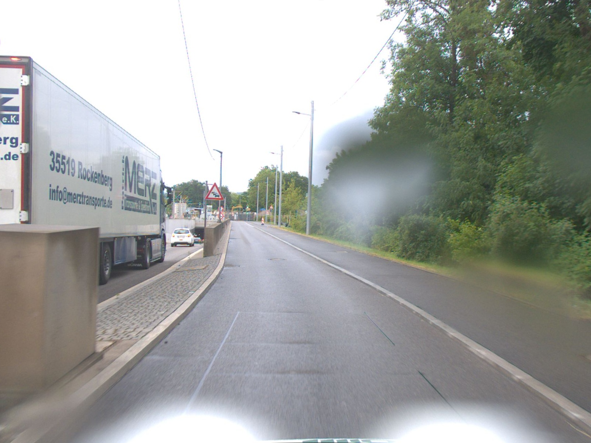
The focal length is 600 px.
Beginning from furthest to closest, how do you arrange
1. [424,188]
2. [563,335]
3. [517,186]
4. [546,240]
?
[424,188]
[517,186]
[546,240]
[563,335]

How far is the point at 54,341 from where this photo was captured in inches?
200

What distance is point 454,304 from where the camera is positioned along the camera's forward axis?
428 inches

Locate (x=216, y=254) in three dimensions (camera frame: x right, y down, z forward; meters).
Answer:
(-3.35, 1.32, 25.42)

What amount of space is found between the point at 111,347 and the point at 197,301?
3885 mm

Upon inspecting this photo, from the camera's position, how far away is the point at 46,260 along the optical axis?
4884mm

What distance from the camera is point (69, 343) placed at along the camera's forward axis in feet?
17.4

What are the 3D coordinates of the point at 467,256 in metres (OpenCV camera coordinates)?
(5.46, 1.05, 18.76)

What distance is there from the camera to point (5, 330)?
15.9ft

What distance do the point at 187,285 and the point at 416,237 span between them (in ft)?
38.0

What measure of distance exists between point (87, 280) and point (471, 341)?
15.2ft

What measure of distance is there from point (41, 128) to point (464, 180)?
59.6ft

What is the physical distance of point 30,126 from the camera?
9.75 m

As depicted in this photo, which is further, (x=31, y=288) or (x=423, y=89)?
(x=423, y=89)

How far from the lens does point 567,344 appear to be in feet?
23.5

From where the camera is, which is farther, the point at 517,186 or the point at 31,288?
the point at 517,186

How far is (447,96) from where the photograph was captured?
31.0m

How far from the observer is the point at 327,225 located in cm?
4773

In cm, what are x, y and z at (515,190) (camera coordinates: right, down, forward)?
(739, -98, 1977)

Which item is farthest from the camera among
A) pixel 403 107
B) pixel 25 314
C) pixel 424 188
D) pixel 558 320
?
pixel 403 107

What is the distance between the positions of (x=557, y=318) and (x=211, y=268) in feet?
37.7

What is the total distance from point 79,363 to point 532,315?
6934 millimetres

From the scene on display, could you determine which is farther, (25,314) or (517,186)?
(517,186)
